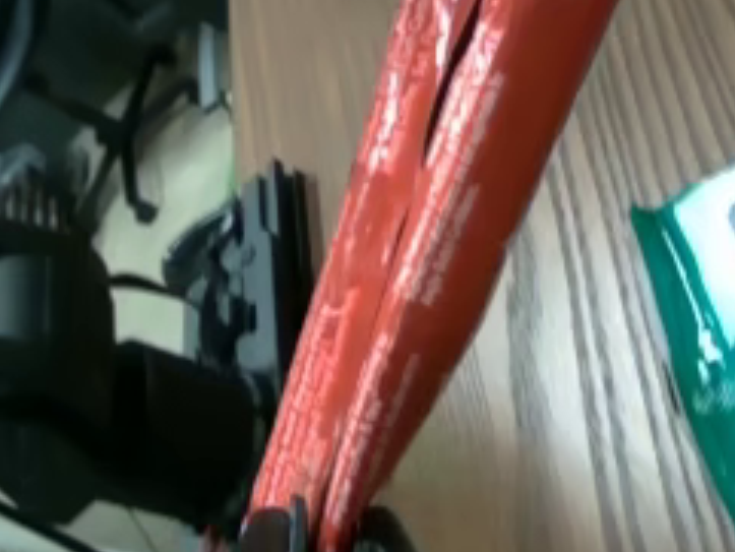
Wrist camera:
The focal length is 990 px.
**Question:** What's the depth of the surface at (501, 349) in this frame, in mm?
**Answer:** 358 mm

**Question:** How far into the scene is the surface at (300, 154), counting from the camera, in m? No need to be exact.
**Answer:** 0.51 m

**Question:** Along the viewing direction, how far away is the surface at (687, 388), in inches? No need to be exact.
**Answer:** 11 in

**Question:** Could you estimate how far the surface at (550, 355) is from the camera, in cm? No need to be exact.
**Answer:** 34 cm

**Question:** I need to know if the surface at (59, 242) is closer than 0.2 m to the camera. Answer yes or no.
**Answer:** no

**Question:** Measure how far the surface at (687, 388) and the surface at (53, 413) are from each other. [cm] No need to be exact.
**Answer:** 19 cm

